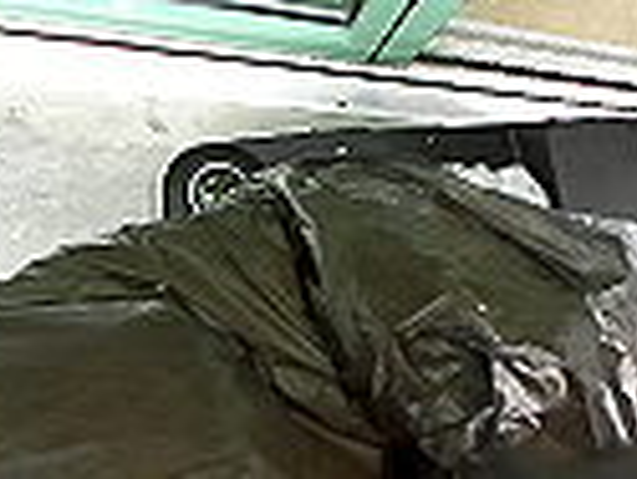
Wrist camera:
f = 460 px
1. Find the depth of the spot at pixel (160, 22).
~68.1 centimeters
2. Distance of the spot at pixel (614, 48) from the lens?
~85.1 centimeters
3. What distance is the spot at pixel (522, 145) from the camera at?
~53.8 centimeters
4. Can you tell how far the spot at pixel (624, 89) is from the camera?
~85.3 centimeters
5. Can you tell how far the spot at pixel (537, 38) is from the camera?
~81.8 centimeters
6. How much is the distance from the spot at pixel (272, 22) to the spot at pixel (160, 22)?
~16.0 centimeters
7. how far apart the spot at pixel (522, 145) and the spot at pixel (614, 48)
~51.8 centimeters
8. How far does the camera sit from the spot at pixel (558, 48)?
~82.4 centimeters
